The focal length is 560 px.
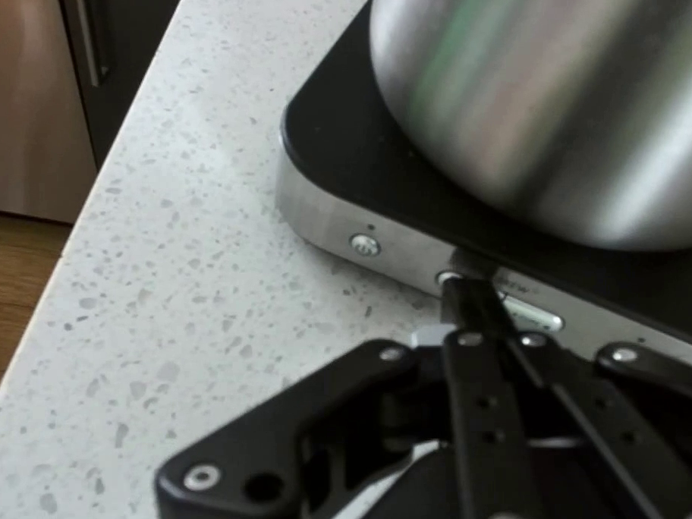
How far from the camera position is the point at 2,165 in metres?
1.03

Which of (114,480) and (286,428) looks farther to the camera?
(114,480)

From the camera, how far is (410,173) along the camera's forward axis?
6.83 inches

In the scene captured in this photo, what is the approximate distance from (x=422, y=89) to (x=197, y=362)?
10.4cm

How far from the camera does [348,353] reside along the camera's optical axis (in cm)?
12.1

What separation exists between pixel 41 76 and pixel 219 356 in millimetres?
861

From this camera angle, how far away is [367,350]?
120 mm

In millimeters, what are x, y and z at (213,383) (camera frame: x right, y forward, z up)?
(-37, 159, -35)

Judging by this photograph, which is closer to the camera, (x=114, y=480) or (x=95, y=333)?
(x=114, y=480)

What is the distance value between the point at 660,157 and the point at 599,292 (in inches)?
1.64

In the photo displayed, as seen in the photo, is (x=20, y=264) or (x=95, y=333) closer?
(x=95, y=333)

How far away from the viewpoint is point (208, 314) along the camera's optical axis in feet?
0.56

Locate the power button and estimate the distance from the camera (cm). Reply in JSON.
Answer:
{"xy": [364, 245], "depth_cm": 17.4}

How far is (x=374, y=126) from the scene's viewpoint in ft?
0.60

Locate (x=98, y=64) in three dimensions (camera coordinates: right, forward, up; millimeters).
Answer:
(-355, 812, 280)

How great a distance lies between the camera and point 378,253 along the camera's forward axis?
176 mm

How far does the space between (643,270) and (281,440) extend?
13.0 cm

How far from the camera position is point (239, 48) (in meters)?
0.25
